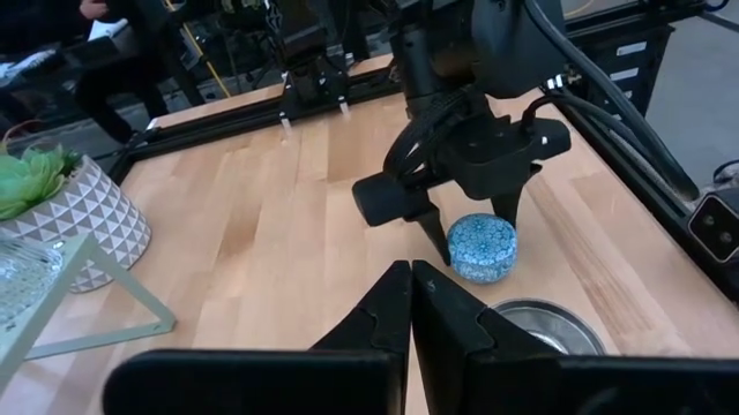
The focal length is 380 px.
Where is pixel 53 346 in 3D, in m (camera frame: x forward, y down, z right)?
(0.424, 0.154, -0.366)

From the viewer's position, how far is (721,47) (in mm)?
2012

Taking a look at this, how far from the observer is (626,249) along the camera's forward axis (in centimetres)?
34.5

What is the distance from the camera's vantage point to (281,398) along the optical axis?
3.6 cm

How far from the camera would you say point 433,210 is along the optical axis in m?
0.318

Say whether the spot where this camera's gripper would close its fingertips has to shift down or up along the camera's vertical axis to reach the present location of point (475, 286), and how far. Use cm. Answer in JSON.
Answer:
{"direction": "down", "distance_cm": 5.2}

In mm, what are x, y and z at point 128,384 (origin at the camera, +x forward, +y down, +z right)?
(36, 17, -24)

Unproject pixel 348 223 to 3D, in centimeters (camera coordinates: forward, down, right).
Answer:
(45.5, 1.4, -3.0)

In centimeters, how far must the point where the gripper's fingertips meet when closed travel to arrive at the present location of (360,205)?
19.6

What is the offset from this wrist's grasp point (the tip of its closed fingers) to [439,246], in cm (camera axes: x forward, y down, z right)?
(23.4, 1.2, 5.1)

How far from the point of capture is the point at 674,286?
31.1cm

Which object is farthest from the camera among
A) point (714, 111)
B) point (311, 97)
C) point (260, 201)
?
point (714, 111)

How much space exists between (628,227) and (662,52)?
0.461 meters

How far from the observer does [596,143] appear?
45.2cm

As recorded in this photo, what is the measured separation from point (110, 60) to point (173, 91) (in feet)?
2.520

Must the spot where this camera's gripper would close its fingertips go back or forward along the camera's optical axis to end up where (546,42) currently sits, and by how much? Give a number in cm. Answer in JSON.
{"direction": "forward", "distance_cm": 10.6}

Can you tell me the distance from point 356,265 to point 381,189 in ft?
0.431

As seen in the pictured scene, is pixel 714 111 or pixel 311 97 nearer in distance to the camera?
pixel 311 97

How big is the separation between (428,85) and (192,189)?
1.500ft

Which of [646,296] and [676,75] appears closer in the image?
[646,296]

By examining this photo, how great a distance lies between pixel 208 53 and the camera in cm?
256.6

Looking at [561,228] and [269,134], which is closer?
[561,228]

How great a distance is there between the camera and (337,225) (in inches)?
17.98

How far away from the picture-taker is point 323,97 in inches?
25.75

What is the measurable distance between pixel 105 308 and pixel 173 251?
9.9cm

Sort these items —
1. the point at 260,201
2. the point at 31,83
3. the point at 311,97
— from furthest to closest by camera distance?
the point at 31,83, the point at 311,97, the point at 260,201

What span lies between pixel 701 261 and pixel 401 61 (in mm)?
308
